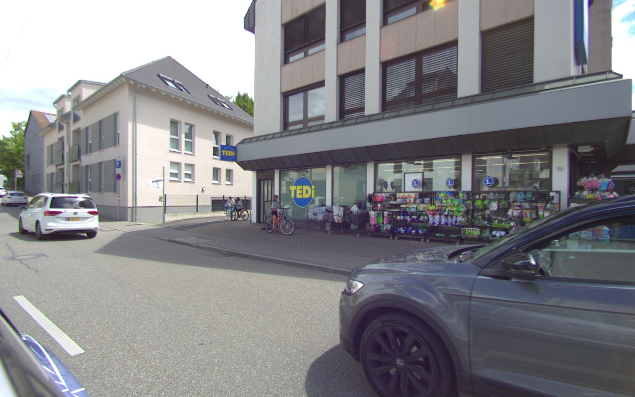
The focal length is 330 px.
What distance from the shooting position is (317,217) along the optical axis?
12320 mm

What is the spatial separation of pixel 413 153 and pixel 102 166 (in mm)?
22749

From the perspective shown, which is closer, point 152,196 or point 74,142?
point 152,196

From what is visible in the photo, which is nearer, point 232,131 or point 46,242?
point 46,242

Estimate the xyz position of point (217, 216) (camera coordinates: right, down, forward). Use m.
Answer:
(-6.44, 1.26, 22.43)

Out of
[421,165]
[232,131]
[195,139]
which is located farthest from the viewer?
[232,131]

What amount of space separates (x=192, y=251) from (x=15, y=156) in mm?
76651

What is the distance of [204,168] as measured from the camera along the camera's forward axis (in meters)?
25.6

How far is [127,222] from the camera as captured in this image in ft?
64.0

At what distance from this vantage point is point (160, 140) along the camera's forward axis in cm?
2190

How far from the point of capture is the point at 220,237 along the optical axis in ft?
41.1

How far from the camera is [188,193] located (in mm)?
24209

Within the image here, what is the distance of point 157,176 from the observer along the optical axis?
71.2 feet

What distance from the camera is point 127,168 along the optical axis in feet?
65.0

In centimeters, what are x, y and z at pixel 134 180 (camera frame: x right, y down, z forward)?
(-1088, -101, 2013)

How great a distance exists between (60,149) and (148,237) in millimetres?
27437

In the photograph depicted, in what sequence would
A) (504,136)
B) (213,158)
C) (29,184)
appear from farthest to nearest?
(29,184), (213,158), (504,136)

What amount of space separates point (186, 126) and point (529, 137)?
886 inches

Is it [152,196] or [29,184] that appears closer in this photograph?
[152,196]

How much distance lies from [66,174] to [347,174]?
97.1 feet

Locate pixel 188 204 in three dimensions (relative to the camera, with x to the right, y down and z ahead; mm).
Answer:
(-9077, 515, 24173)

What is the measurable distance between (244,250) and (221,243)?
5.56ft

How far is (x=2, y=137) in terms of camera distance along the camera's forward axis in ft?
215
